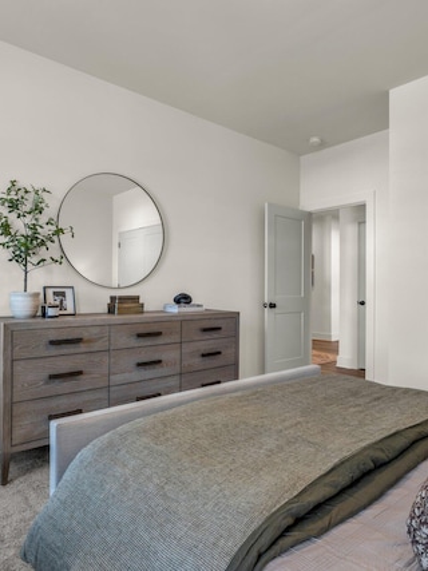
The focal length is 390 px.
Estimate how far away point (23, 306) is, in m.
2.479
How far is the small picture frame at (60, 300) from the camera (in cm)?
284.0
